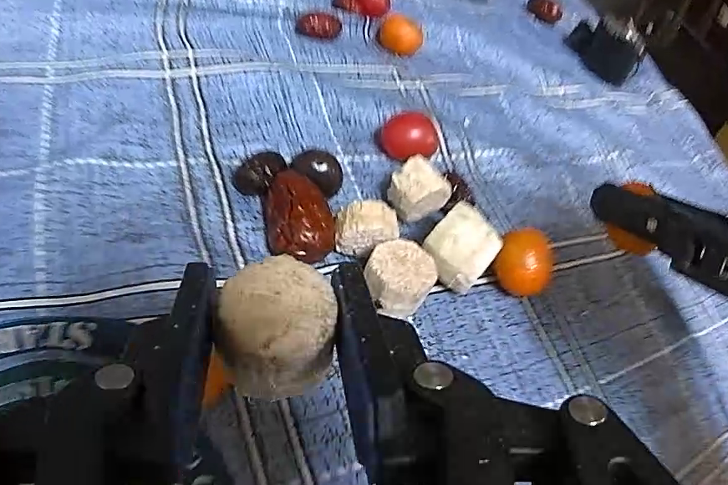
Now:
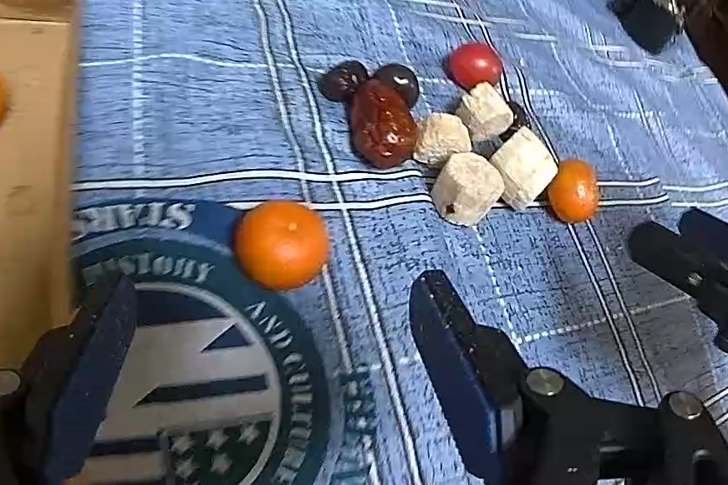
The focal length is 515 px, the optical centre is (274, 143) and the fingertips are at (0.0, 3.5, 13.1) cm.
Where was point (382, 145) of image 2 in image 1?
[295, 245]
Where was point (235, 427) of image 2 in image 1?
out of view
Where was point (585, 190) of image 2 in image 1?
[536, 261]
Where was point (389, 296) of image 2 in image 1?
[308, 408]
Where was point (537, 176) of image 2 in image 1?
[477, 256]
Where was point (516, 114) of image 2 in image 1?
[455, 186]
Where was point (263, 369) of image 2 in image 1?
out of view
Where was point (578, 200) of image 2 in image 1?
[529, 273]
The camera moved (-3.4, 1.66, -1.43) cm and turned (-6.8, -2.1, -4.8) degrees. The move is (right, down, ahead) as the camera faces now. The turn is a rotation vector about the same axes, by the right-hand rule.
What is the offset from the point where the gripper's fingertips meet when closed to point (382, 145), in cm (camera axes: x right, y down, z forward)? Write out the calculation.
Match in image 1: (295, 245)
Lens distortion: small
With the camera's turn undone = (295, 245) rotated by (6.8, 2.1, 4.8) degrees = (307, 185)
Shift in x = 307 − 382 = -75 px
Pixels from centre = 307 − 274 = 33 px
Depth = (focal length × move right − pixels from centre × move ahead) / shift = (515 × (-3.4) − 33 × (-1.43)) / (-75) = (-1751 − (-47.19)) / (-75) = -1703.81 / (-75) = 22.7 cm
Right of the camera = (x − centre x) × depth / focal length = (382 − 274) × 22.7 / 515 = 4.8 cm
Down from the camera = (y − centre y) × depth / focal length = (145 − 143) × 22.7 / 515 = 0.1 cm
From the fingertips = (right, down, depth) − fingertips = (4.8, 0.1, 22.7) − (0.0, 3.5, 13.1) = (4.8, -3.4, 9.6) cm
Between the fingers? no
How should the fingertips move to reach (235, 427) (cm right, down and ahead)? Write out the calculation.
Match in image 1: out of view, so can't triangulate
Depth by eye ≈ 15.1 cm
Right of the camera ≈ -1.3 cm
Down from the camera ≈ 9.4 cm
From the fingertips = (right, down, depth) − fingertips = (-1.3, 9.4, 15.1) − (0.0, 3.5, 13.1) = (-1.3, 5.9, 2.0) cm
Between the fingers? no
